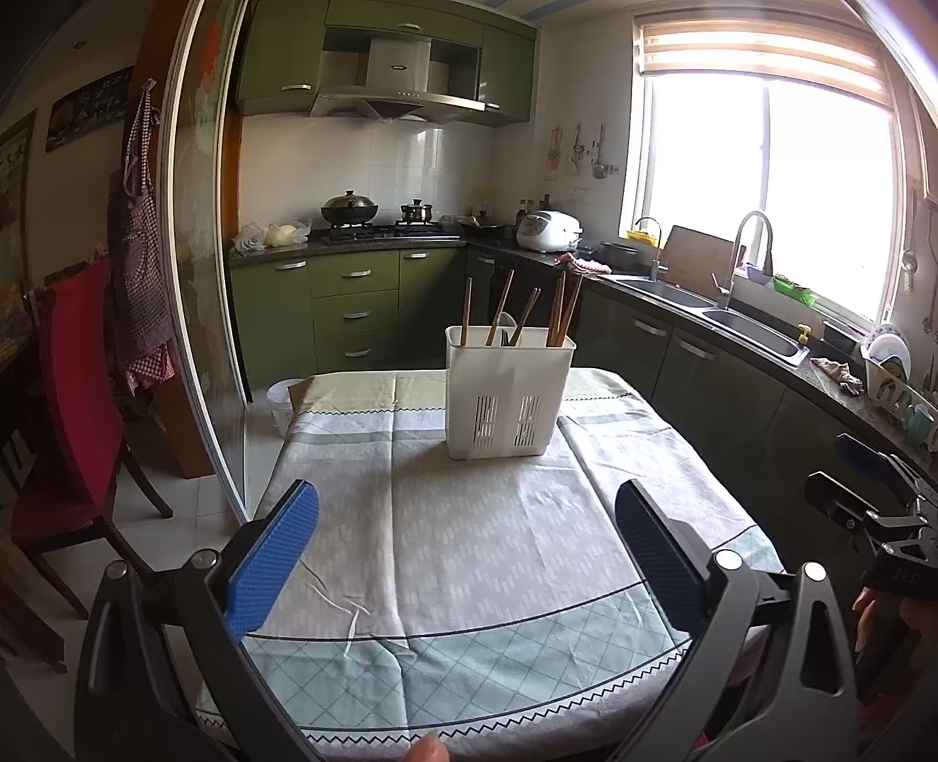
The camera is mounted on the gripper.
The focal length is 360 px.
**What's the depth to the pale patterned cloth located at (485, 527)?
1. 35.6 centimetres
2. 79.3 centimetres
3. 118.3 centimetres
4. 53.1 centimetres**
1.

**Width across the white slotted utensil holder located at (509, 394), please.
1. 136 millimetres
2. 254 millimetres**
1.

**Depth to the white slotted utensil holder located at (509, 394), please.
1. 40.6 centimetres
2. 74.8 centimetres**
1.

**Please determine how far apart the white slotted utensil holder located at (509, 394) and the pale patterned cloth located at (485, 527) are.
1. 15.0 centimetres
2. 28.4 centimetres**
1.

